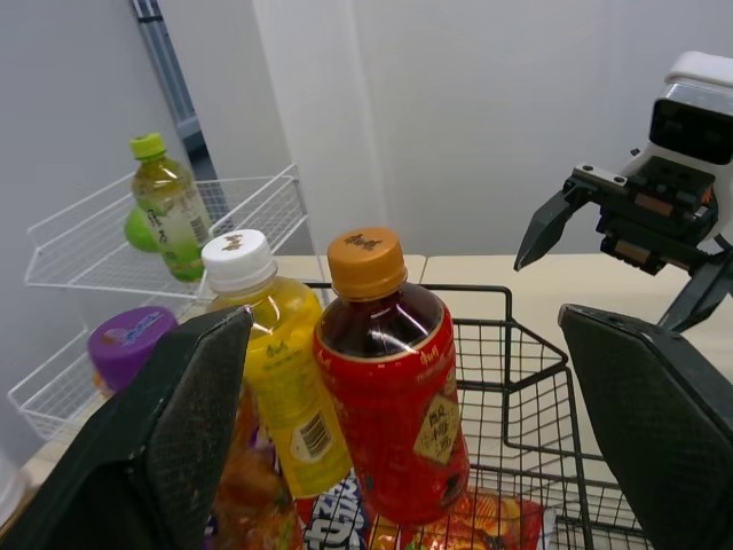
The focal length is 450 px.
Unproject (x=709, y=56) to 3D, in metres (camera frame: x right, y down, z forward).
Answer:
(0.161, -0.104, 0.212)

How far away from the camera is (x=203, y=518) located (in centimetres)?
7.1

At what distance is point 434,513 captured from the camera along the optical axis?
0.227 metres

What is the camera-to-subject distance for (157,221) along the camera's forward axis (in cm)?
45.2

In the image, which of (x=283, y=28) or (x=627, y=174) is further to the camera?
(x=283, y=28)

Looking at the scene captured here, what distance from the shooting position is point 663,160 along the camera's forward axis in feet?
0.785

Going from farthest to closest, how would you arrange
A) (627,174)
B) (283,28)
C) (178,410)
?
(283,28)
(627,174)
(178,410)

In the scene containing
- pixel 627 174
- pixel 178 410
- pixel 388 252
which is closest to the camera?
pixel 178 410

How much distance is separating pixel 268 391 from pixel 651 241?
0.733ft

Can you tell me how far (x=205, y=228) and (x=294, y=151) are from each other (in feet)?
1.664

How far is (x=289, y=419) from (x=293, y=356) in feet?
0.115

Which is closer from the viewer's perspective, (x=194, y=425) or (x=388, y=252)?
(x=194, y=425)

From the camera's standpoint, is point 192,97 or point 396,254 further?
point 192,97

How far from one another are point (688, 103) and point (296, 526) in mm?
272

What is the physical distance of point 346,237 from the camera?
19.3 centimetres

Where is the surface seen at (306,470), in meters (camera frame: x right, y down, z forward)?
(-0.033, 0.103, 0.238)

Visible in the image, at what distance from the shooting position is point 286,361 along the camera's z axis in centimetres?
20.5

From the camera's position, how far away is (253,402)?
19.2cm

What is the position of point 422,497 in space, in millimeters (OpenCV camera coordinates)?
(26, 108, 218)

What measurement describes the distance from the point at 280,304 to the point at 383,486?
0.329 ft

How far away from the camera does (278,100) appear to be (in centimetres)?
86.0

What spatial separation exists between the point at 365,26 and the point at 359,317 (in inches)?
46.03

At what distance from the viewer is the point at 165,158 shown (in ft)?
1.475
